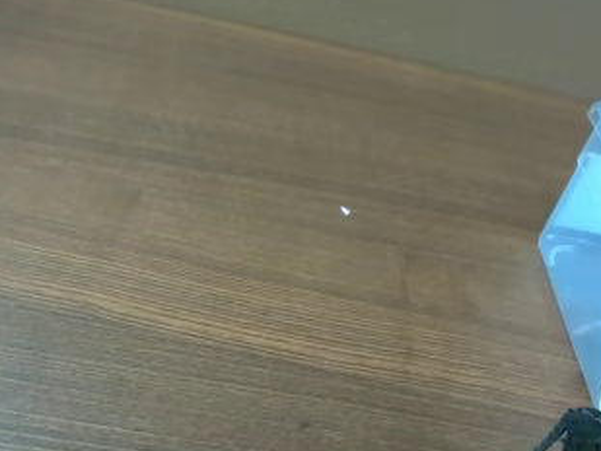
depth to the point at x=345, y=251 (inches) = 14.8
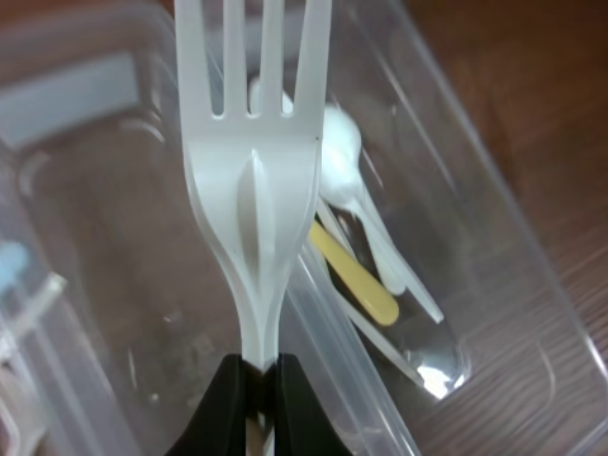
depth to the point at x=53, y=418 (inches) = 9.4
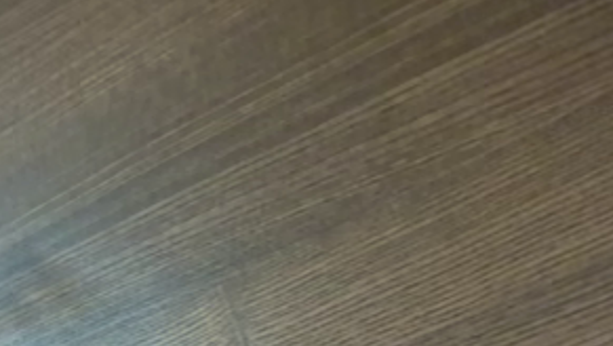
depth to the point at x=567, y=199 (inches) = 10.0
